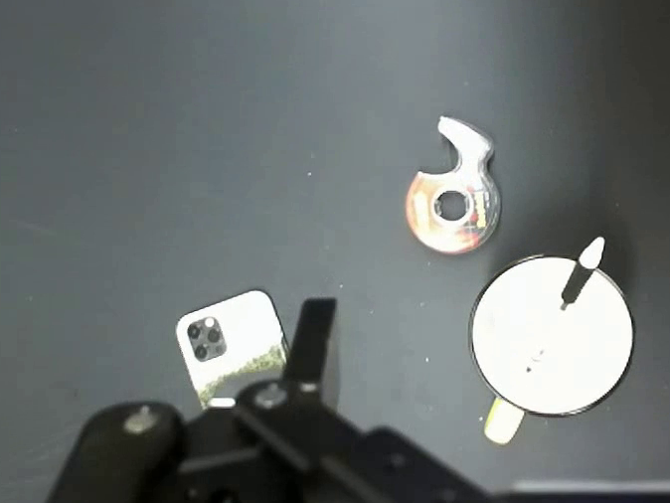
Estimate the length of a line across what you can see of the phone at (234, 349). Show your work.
Real size: about 7.7 cm
Opposite edges: (186, 367), (283, 332)
Size in pixels = sqrt((283 - 186)^2 + (367 - 332)^2) = 103 px
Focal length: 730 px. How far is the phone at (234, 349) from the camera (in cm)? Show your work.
Depth = focal length * real size / size in pixels = 730 * 7.7 / 103 = 54.6 cm
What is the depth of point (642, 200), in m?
0.506
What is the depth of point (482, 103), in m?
0.519
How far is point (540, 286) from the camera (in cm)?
43.8
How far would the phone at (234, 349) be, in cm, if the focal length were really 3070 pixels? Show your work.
Depth = focal length * real size / size in pixels = 3070 * 7.7 / 103 = 229.5 cm
